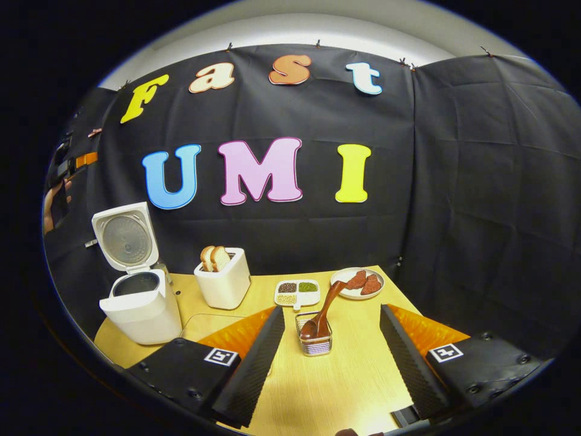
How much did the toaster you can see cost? Can't tell from the photo.
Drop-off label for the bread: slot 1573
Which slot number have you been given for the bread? Slot 1573.
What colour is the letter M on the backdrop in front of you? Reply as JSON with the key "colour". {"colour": "pink"}
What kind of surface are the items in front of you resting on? A light wooden tabletop.
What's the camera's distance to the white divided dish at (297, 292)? Approximately 61.8 cm.
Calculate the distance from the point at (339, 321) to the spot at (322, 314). Approximately 13.8 cm.
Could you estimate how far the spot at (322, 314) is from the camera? Approximately 37.2 cm.
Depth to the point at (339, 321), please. Approximately 45.6 cm.
